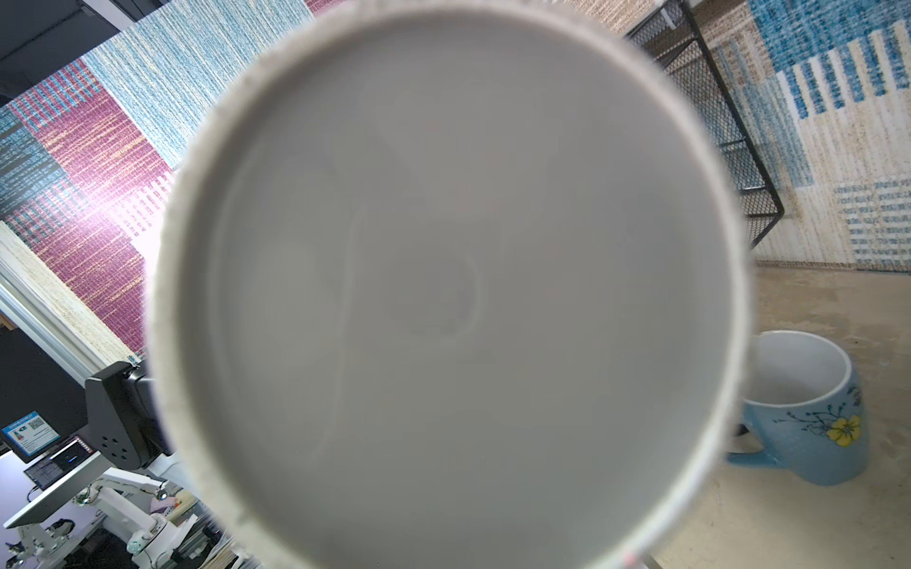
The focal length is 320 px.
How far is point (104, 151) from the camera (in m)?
0.595
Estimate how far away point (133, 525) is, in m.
1.037
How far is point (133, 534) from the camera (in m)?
1.020
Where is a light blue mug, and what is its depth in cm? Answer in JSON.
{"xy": [804, 404], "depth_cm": 23.1}
